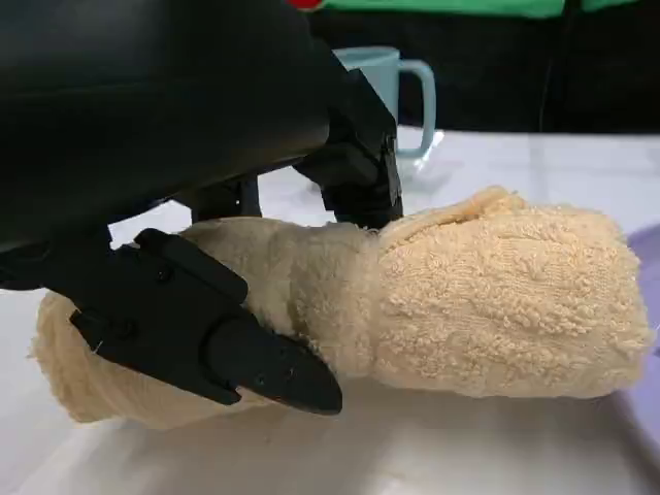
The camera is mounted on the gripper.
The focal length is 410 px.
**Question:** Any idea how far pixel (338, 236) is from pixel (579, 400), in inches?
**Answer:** 4.4 inches

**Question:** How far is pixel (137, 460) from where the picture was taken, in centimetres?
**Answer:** The depth is 14.9 centimetres.

